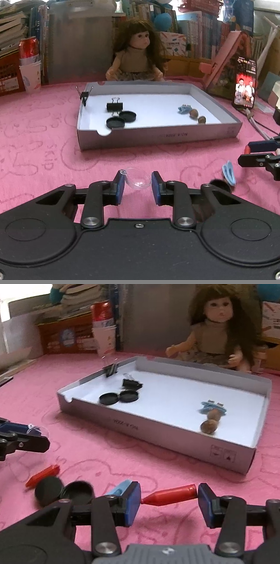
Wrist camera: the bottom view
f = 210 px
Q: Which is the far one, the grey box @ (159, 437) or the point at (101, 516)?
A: the grey box @ (159, 437)
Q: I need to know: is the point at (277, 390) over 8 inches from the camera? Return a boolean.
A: true
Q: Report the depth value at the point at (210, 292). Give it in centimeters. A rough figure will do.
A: 38 centimeters
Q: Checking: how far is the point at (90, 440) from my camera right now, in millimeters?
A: 271 millimeters
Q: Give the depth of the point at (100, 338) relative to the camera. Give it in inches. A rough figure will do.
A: 24 inches
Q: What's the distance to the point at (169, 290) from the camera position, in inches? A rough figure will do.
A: 21 inches
